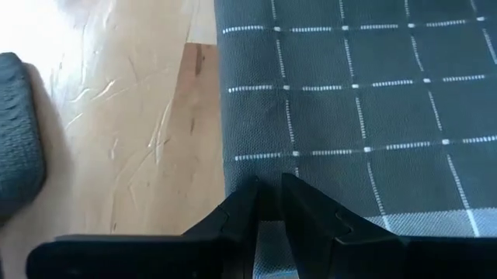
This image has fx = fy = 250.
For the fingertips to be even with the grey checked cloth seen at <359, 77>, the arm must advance 29 millimeters.
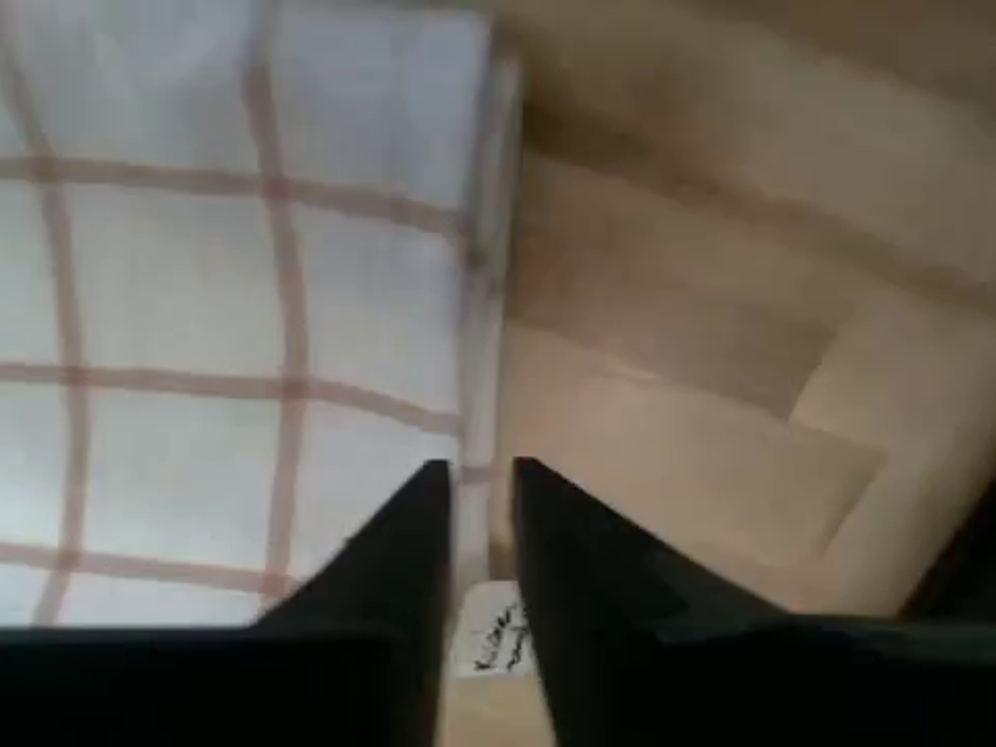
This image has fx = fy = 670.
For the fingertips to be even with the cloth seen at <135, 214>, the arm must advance 86 millimeters.
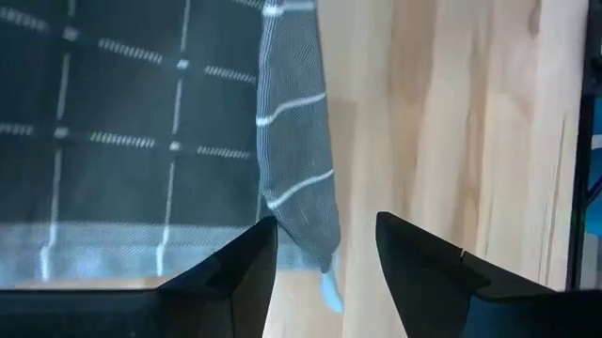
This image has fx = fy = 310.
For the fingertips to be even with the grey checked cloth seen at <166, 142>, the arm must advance 10 millimeters.
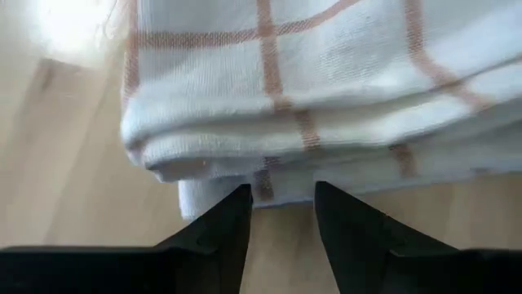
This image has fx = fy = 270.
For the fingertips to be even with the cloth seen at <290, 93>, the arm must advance 5 millimeters.
